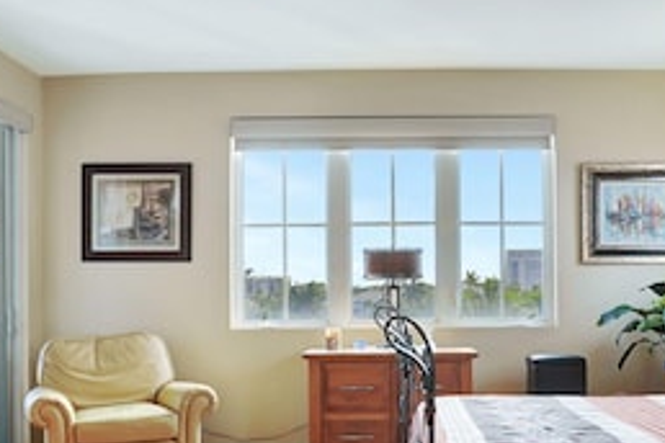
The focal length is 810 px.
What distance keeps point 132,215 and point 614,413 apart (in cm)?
365

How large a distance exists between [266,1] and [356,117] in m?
1.43

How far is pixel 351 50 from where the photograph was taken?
16.6 feet

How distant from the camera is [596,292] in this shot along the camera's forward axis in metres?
5.26

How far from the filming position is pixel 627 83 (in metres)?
5.34

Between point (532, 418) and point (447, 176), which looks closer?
point (532, 418)

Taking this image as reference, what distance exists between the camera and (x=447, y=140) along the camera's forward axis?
5.43m

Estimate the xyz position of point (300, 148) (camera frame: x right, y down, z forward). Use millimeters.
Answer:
(-197, -488, 5590)

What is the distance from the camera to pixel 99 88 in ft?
18.7

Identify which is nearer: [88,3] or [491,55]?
[88,3]

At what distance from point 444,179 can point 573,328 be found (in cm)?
133

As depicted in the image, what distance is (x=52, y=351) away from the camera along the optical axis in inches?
200

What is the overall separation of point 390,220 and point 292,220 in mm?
672

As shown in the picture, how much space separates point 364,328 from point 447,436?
2774 mm

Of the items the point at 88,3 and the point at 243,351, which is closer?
the point at 88,3

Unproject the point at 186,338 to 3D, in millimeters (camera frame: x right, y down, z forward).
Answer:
(-955, 797, 5509)

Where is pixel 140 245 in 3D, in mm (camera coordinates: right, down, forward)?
(-1262, 178, 5581)

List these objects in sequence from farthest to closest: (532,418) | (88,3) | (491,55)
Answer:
(491,55) > (88,3) > (532,418)

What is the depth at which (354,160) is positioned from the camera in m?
5.57

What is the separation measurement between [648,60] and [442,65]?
1.34 metres

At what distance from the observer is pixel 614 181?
5.28m

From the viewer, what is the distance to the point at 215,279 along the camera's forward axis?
5514mm

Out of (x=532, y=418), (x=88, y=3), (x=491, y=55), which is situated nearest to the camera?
(x=532, y=418)
